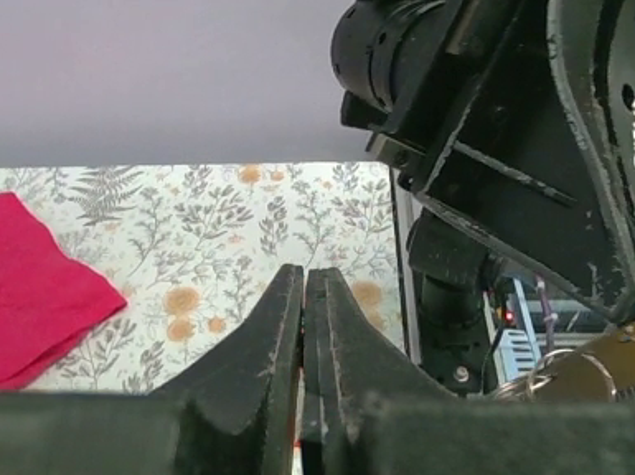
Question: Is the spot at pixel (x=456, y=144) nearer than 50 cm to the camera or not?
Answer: yep

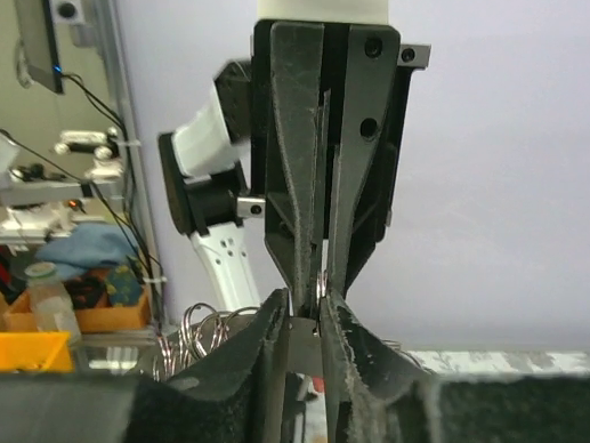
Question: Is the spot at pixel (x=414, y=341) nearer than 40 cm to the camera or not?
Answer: nope

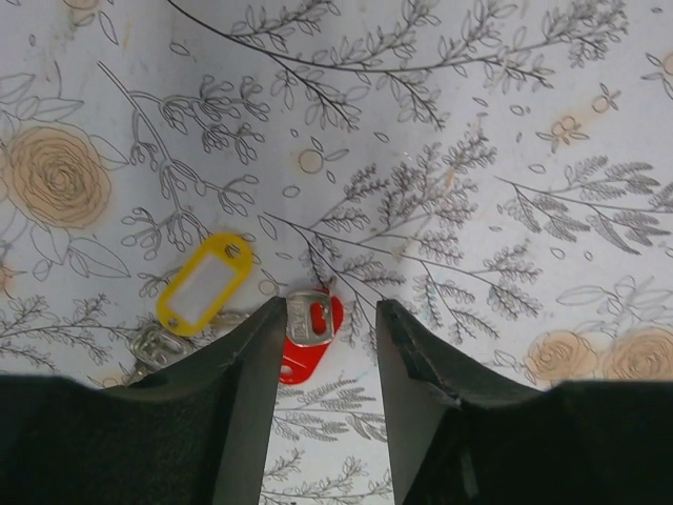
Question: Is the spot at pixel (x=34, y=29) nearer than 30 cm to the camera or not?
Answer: yep

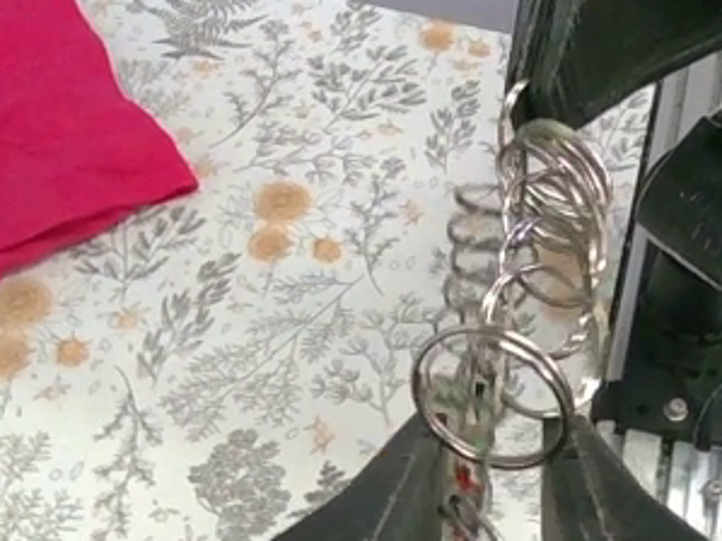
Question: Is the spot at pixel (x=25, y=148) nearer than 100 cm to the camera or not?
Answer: yep

